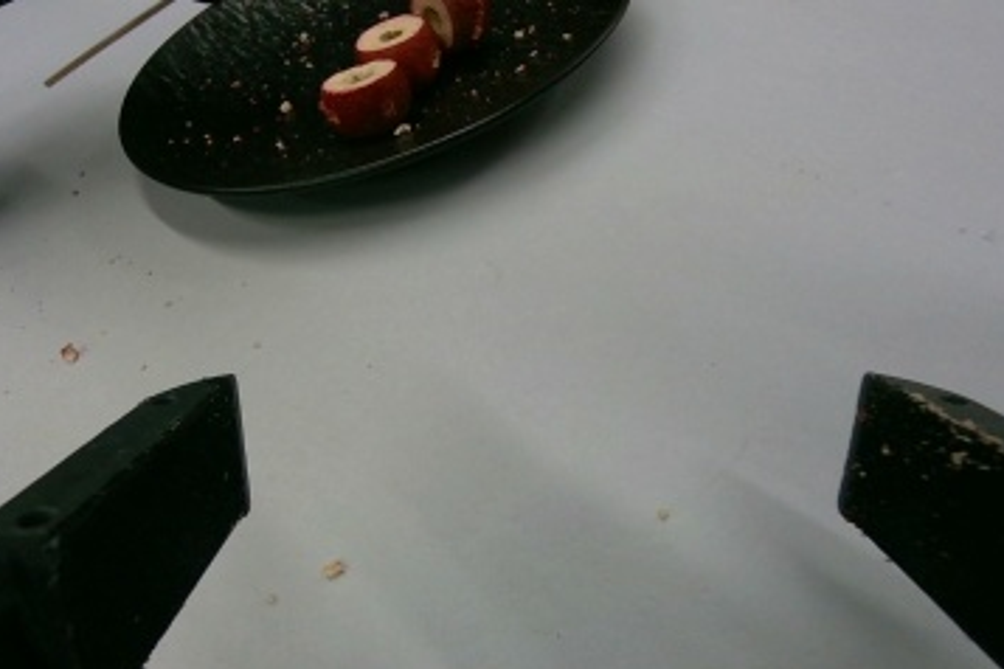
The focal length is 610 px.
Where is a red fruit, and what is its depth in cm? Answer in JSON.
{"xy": [364, 105], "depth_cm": 19.8}
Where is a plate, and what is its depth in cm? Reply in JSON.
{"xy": [223, 133], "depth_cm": 22.9}
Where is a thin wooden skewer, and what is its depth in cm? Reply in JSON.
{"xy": [116, 35], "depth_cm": 35.9}
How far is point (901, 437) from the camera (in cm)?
7.7
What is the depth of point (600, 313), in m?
0.155
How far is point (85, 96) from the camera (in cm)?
31.9
